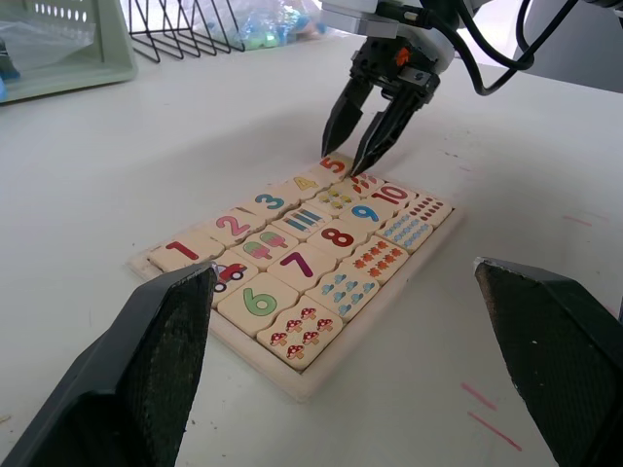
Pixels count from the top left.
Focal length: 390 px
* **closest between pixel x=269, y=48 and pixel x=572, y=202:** pixel x=572, y=202
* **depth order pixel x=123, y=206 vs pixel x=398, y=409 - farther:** pixel x=123, y=206
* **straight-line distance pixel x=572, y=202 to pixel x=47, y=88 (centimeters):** 51.3
